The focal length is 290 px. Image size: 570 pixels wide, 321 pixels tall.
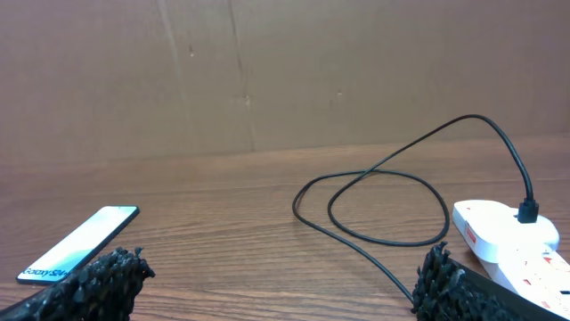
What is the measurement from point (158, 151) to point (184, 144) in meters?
0.071

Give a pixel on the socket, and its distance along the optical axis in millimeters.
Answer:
[508,234], 269 millimeters

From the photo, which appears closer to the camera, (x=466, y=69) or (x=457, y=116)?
(x=466, y=69)

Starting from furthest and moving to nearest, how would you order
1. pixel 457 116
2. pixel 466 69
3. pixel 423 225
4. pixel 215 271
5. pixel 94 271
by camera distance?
1. pixel 457 116
2. pixel 466 69
3. pixel 423 225
4. pixel 215 271
5. pixel 94 271

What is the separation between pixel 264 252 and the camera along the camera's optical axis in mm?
364

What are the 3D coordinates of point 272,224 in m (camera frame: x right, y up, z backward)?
(-0.013, -0.093, -0.414)

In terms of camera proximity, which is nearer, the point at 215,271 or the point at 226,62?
the point at 215,271

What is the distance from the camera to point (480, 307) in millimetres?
68

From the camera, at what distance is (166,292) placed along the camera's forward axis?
32.8 centimetres

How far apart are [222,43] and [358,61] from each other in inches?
10.66

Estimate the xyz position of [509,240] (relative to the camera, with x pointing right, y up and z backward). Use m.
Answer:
(0.211, -0.075, -0.265)

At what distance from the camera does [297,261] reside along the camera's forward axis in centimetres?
34.4

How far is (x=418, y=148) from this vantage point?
1.871ft

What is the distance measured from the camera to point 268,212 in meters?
0.441

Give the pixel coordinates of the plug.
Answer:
(527,211)

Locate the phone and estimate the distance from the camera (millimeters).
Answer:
(81, 242), 415 millimeters

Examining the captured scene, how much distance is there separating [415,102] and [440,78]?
0.062 meters

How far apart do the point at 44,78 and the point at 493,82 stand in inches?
37.43

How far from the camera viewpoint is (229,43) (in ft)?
1.878

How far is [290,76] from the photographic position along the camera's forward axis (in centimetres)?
58.3
